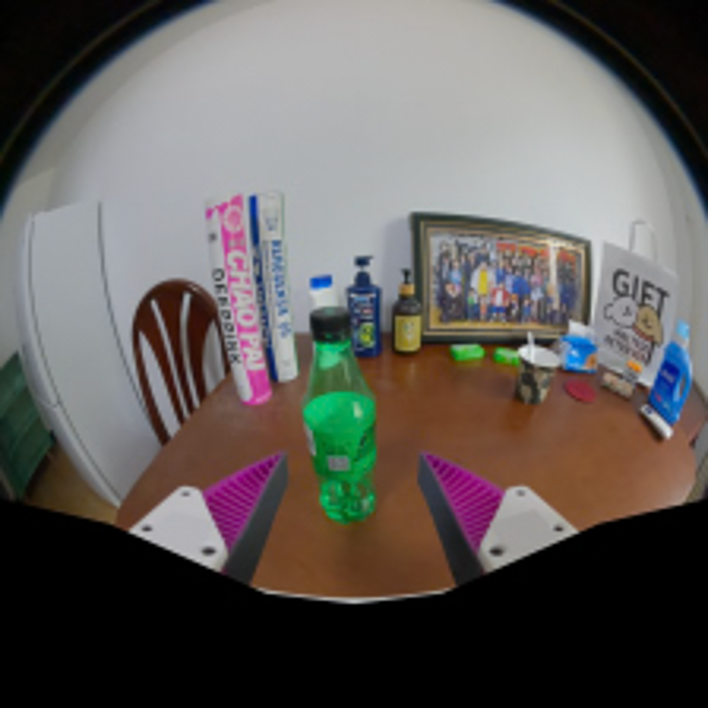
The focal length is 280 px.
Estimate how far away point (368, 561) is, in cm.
23.7
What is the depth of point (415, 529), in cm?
27.1
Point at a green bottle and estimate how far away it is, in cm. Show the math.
Location: (336, 406)
Edges: (305, 415), (374, 415)
Span in pixels = 374 - 305 = 69 px
Physical span ≈ 5.7 cm
Distance = focal length × physical span / span in pixels = 280 × 5.7 / 69 = 23.1 cm
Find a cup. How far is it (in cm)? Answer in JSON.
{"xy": [535, 371], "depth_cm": 42.8}
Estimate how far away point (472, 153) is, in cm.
57.8
